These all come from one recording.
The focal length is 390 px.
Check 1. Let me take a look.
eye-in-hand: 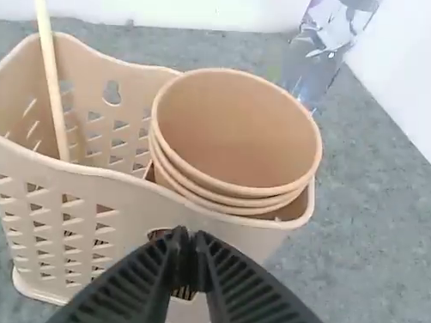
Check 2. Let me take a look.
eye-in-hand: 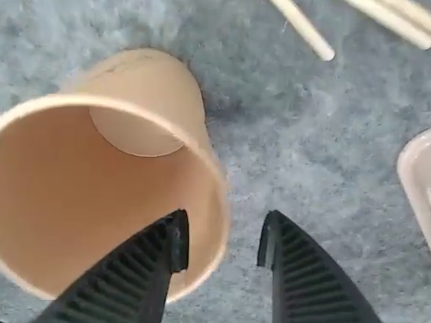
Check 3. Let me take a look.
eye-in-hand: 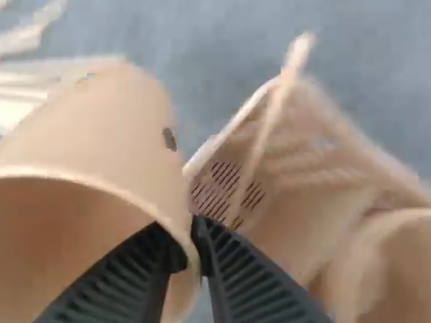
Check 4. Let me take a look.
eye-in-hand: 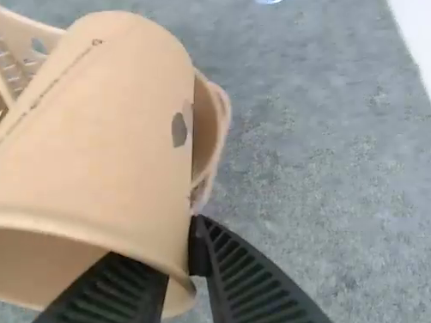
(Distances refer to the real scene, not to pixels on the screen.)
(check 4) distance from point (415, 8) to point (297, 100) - 20.7 cm
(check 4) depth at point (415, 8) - 47.7 cm
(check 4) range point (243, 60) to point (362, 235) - 21.5 cm
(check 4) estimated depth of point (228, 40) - 40.9 cm
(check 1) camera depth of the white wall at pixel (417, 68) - 53.3 cm
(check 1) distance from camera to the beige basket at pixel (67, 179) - 16.9 cm
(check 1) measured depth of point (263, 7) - 58.9 cm
